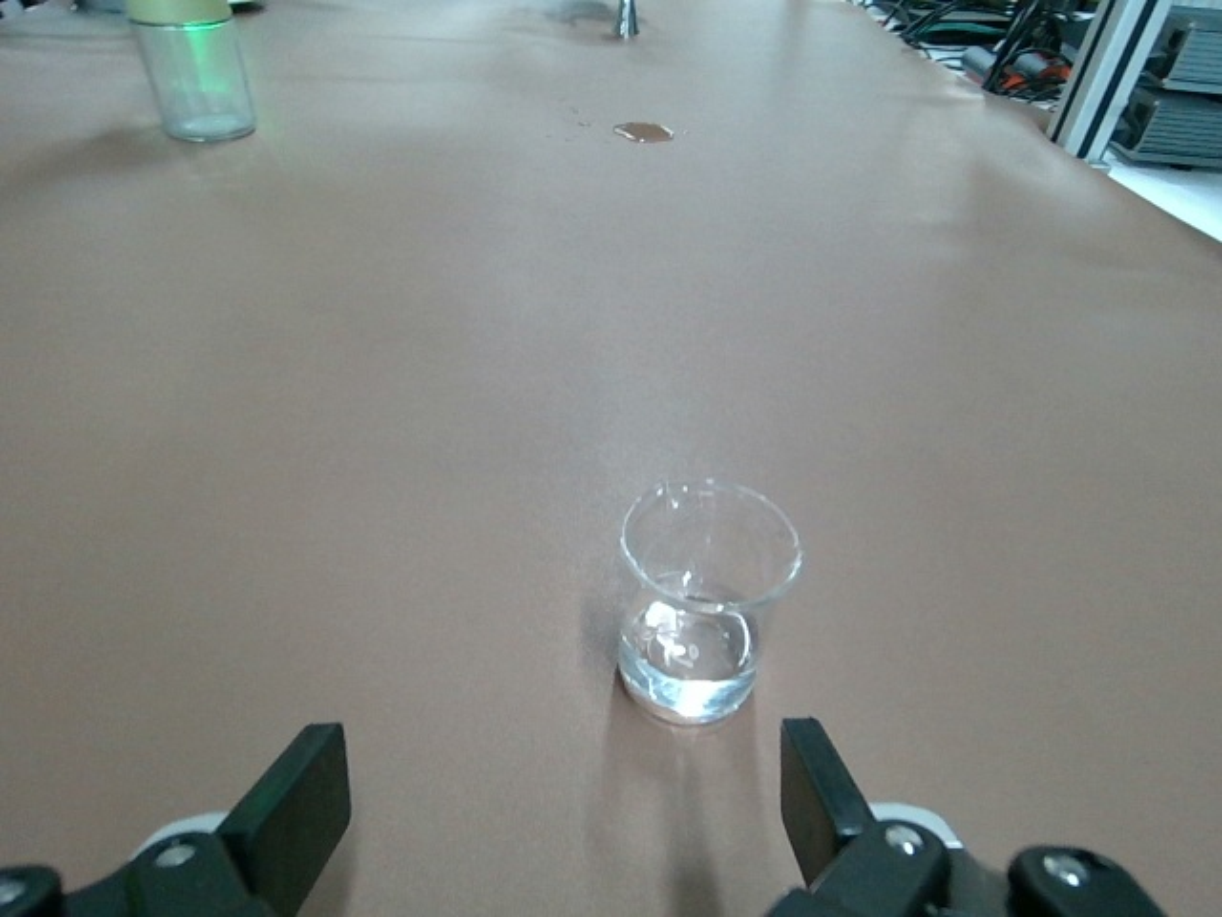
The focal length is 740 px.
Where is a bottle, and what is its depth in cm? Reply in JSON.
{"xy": [184, 37], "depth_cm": 55.5}
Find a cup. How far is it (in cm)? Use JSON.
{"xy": [711, 549], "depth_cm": 24.8}
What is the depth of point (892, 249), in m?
0.511
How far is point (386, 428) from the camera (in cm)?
32.6
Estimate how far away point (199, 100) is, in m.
0.584
